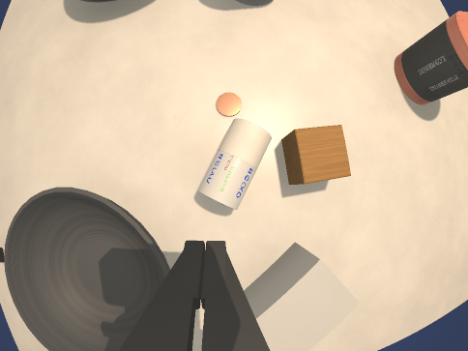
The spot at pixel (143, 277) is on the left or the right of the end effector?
left

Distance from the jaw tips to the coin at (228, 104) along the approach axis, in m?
0.116

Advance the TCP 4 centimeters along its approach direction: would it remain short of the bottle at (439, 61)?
Yes.

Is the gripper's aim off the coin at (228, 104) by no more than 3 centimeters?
No.

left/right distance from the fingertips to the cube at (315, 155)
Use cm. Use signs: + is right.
+7.3

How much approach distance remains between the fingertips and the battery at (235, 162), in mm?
65

